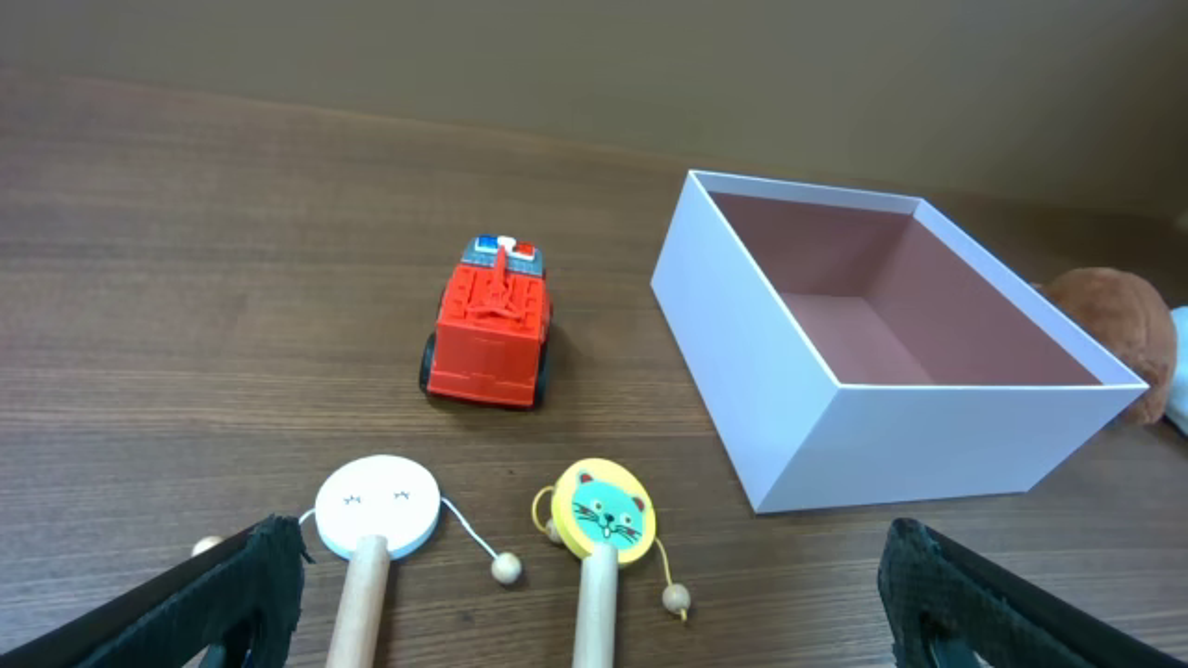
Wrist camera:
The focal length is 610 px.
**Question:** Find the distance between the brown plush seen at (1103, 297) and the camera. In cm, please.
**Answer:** about 41.2 cm

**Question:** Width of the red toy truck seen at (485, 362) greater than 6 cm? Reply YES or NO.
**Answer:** NO

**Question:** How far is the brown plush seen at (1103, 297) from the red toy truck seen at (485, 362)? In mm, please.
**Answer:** about 425 mm

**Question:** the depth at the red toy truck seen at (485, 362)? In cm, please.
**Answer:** about 28.0 cm

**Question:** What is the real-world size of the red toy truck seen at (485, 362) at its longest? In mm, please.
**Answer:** about 84 mm

